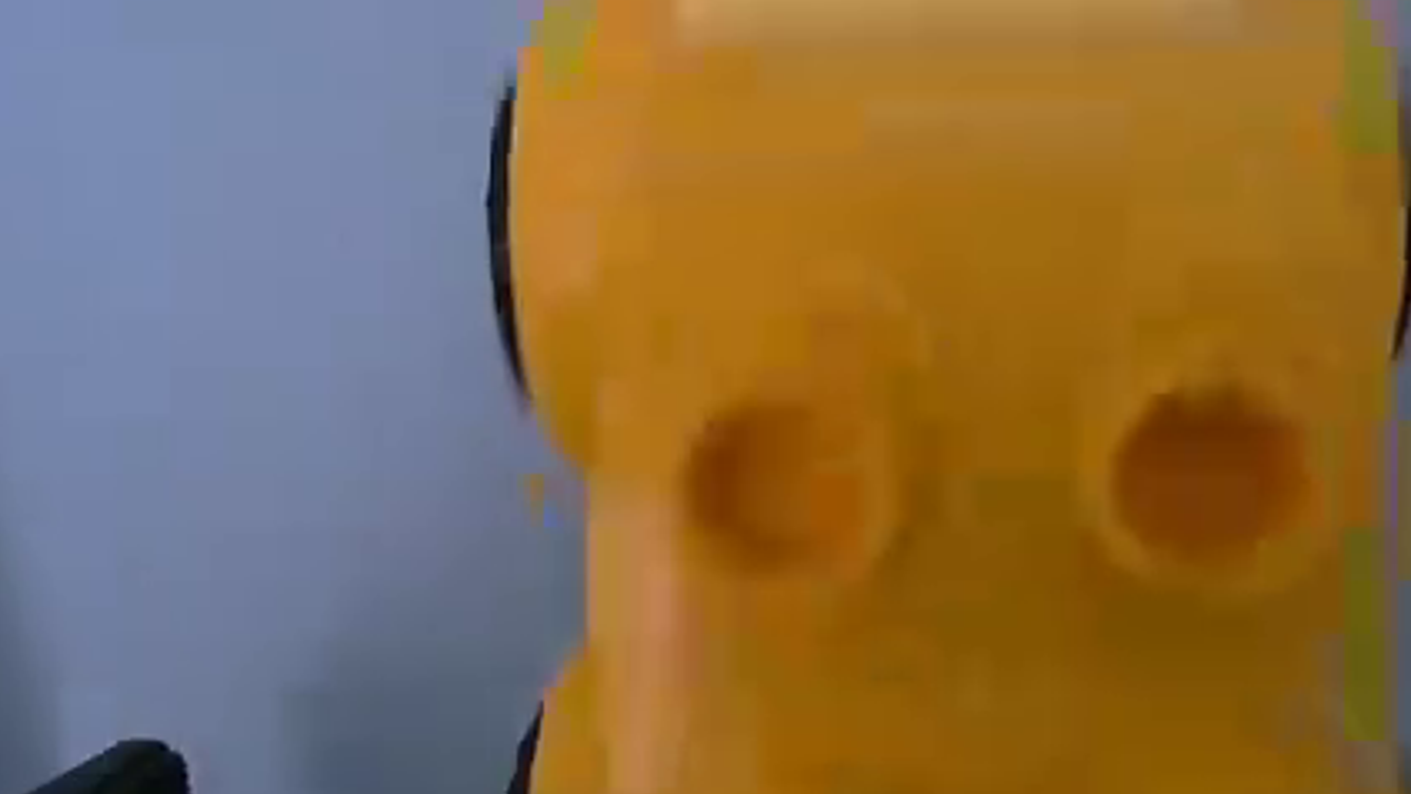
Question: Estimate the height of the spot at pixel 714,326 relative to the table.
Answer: About 5.0 centimeters

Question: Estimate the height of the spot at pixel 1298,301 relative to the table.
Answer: About 4.9 centimeters

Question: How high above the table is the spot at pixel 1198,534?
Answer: About 4.9 centimeters

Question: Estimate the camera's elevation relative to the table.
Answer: About 11.6 centimeters

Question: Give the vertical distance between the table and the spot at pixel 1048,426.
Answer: About 4.9 centimeters

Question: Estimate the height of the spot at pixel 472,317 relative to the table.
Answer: About 0.0 centimeters

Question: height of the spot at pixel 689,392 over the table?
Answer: About 5.0 centimeters

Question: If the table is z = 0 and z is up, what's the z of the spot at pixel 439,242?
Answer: About 0.0 centimeters

